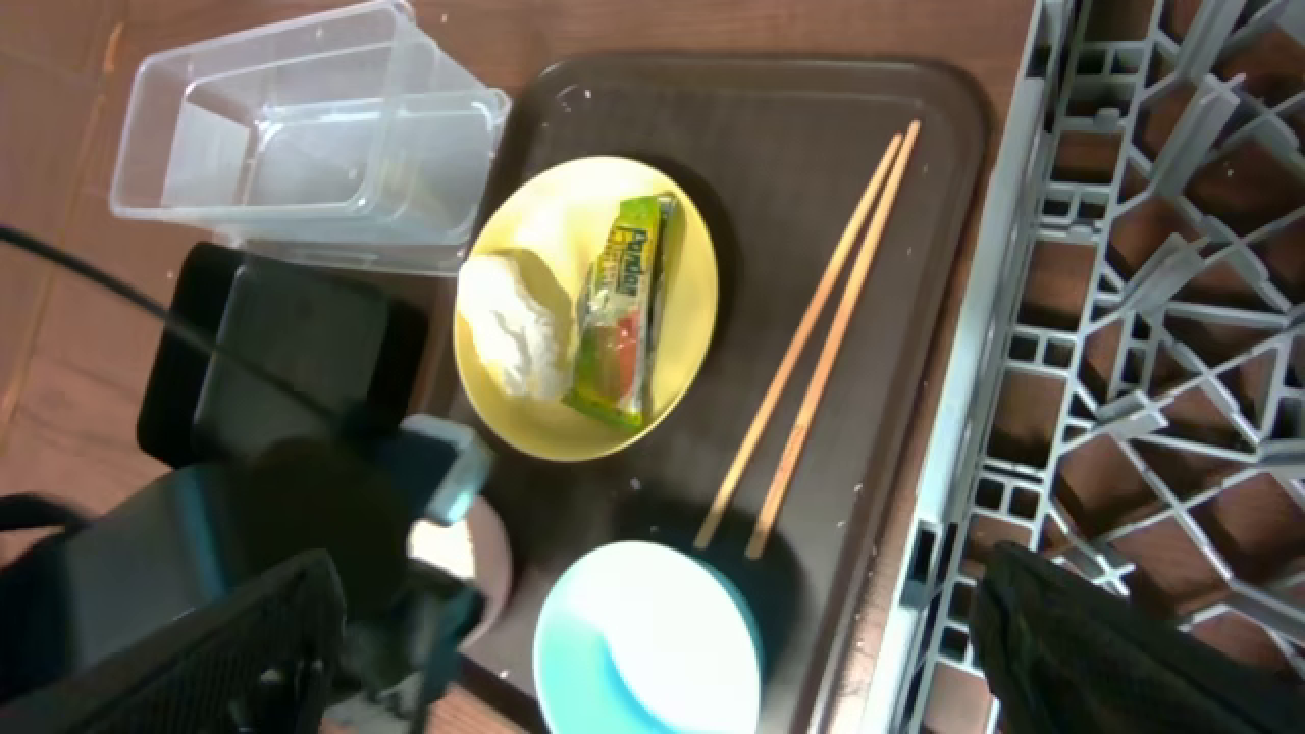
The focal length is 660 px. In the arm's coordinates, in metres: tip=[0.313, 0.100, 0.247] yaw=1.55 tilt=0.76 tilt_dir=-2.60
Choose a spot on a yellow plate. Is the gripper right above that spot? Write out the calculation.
Yellow plate: at (551, 223)
Where the gripper would land: (889, 529)
Offset right in the image ≈ -0.195 m
Offset up in the image ≈ 0.190 m
Image right, in the arm's axes = (cos(yaw), sin(yaw)) = (cos(1.55), sin(1.55)) = (0.021, 1.000)
Image up, in the arm's axes = (-sin(yaw), cos(yaw)) = (-1.000, 0.021)
Move = offset right · image right + offset up · image up = -0.195 · (0.021, 1.000) + 0.190 · (-1.000, 0.021) = (-0.194, -0.191) m
Goal = tip + move = (0.313, 0.100) + (-0.194, -0.191) = (0.119, -0.091) m
Length of the move = √((-0.194)² + (-0.191)²) = 0.272 m
Lined up (within 0.02 m)? 0.272 ≥ 0.02, so no
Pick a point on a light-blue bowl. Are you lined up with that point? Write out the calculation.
Light-blue bowl: at (645, 633)
Where the gripper would land: (889, 529)
Offset right in the image ≈ -0.127 m
Offset up in the image ≈ -0.057 m
Image right, in the arm's axes = (cos(yaw), sin(yaw)) = (cos(1.55), sin(1.55)) = (0.021, 1.000)
Image up, in the arm's axes = (-sin(yaw), cos(yaw)) = (-1.000, 0.021)
Move = offset right · image right + offset up · image up = -0.127 · (0.021, 1.000) + (-0.057) · (-1.000, 0.021) = (0.054, -0.128) m
Goal = tip + move = (0.313, 0.100) + (0.054, -0.128) = (0.367, -0.028) m
Length of the move = √(0.054² + (-0.128)²) = 0.139 m
Lined up (within 0.02 m)? 0.139 ≥ 0.02, so no
